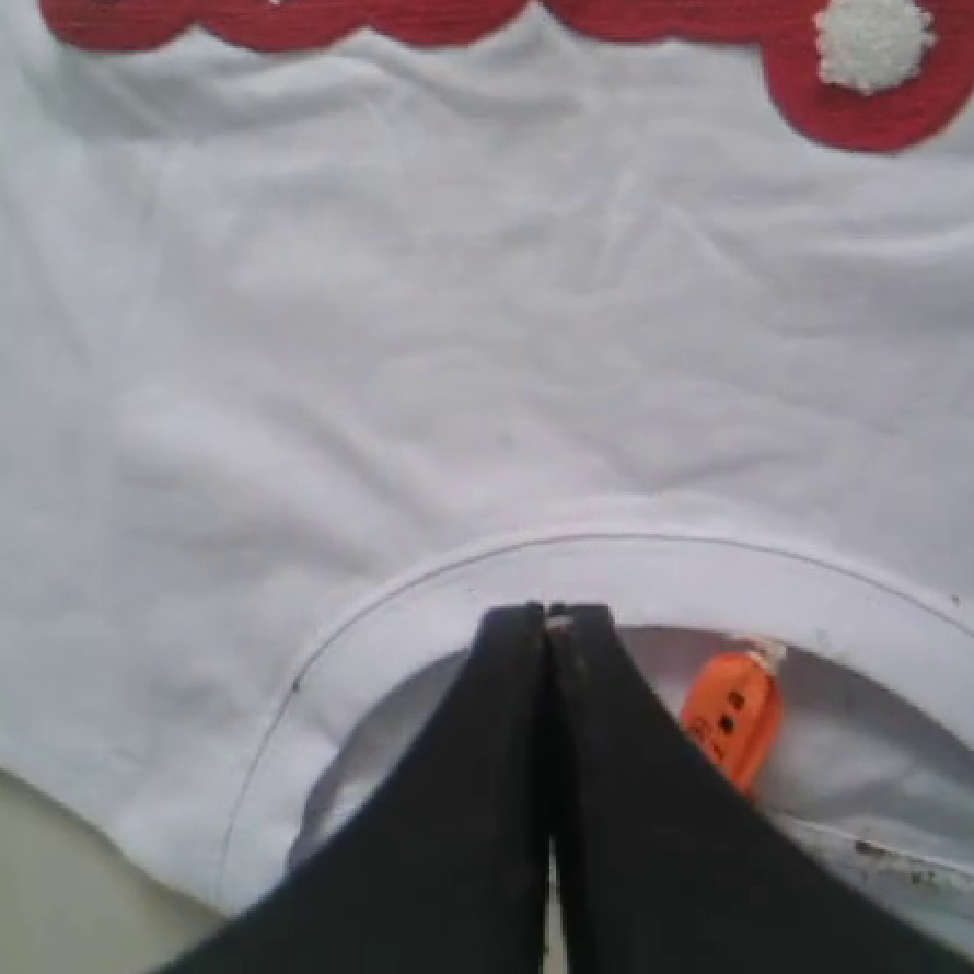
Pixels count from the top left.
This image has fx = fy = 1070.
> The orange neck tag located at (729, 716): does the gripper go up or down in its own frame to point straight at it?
down
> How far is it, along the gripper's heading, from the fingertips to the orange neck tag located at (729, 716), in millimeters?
63 mm
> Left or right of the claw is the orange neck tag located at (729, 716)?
right
